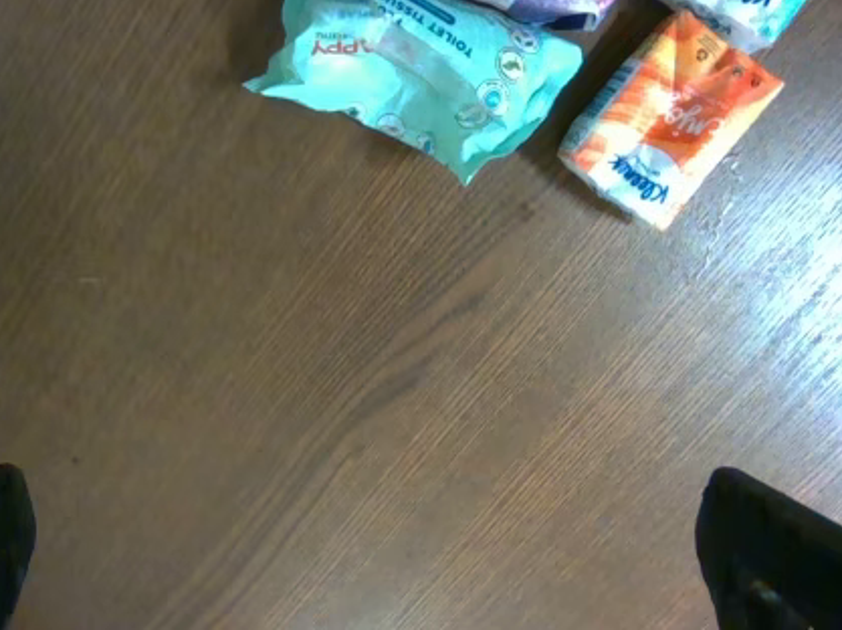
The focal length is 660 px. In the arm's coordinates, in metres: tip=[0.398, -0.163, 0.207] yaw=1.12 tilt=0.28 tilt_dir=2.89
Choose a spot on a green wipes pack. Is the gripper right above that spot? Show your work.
Green wipes pack: pixel (398, 57)
Where the gripper would land: (384, 266)
Error right in the image ≈ 0.006 m
Error up in the image ≈ 0.089 m
Image right, in the arm's axes = (cos(yaw), sin(yaw)) = (cos(1.12), sin(1.12)) = (0.436, 0.900)
Image up, in the arm's axes = (-sin(yaw), cos(yaw)) = (-0.900, 0.436)
Move = error right × image right + error up × image up = 0.006 × (0.436, 0.900) + 0.089 × (-0.900, 0.436) = (-0.077, 0.044) m
Goal = tip + move = (0.398, -0.163) + (-0.077, 0.044) = (0.321, -0.119) m
Length of the move = √((-0.077)² + 0.044²) = 0.089 m
Lined up (within 0.02 m)? 0.089 ≥ 0.02, so no
